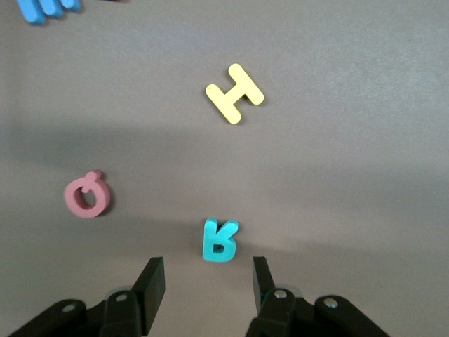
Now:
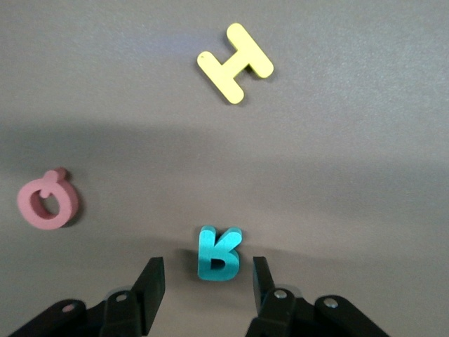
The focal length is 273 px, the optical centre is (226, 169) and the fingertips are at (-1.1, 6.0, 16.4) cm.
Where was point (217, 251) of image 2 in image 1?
[218, 238]
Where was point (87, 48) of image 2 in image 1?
[121, 77]
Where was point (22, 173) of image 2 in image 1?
[68, 172]
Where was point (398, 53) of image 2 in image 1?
[362, 85]
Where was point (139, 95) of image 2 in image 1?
[160, 115]
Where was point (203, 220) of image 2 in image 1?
[208, 212]
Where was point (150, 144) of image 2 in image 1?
[167, 152]
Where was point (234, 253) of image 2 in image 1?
[232, 240]
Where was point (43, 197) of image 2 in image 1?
[84, 192]
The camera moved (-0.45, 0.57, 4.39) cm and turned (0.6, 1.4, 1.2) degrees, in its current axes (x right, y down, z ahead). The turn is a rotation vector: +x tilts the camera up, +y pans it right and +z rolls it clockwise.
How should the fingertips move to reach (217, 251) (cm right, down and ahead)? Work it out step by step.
Match in image 1: (218, 238)
Lens distortion: small
Corrected for the turn = (218, 238) rotated by (-0.6, -1.4, -1.2) degrees = (213, 241)
Disparity in y = 241 − 251 = -10 px
Pixels from centre = 241 − 169 = 72 px
Depth = (focal length × move down − pixels from centre × move ahead) ÷ disparity = (273 × 0.57 − 72 × 4.39) ÷ (-10) = (155.61 − 316.08) ÷ (-10) = -160.47 ÷ (-10) = 16.0 cm
Right of the camera = (x − centre x) × depth ÷ focal length = (217 − 226) × 16.0 ÷ 273 = -0.5 cm
Down from the camera = (y − centre y) × depth ÷ focal length = (251 − 169) × 16.0 ÷ 273 = 4.8 cm
Offset = (right, down, depth) − fingertips = (-0.5, 4.8, 16.0) − (-1.1, 6.0, 16.4) = (0.6, -1.2, -0.4) cm
If I closed now, would that point be between the fingertips? maybe
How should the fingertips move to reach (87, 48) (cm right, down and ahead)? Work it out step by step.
Match in image 1: (121, 77)
Lens distortion: small
Corrected for the turn = (121, 77) rotated by (-0.6, -1.4, -1.2) degrees = (112, 82)
Disparity in y = 82 − 48 = 34 px
Pixels from centre = 82 − 169 = -87 px
Depth = (focal length × move down − pixels from centre × move ahead) ÷ disparity = (273 × 0.57 − (-87) × 4.39) ÷ 34 = (155.61 − (-381.93)) ÷ 34 = 537.54 ÷ 34 = 15.8 cm
Right of the camera = (x − centre x) × depth ÷ focal length = (87 − 226) × 15.8 ÷ 273 = -8.0 cm
Down from the camera = (y − centre y) × depth ÷ focal length = (48 − 169) × 15.8 ÷ 273 = -7.0 cm
Offset = (right, down, depth) − fingertips = (-8.0, -7.0, 15.8) − (-1.1, 6.0, 16.4) = (-6.9, -13.0, -0.6) cm
If I closed now, would that point be between the fingertips? no
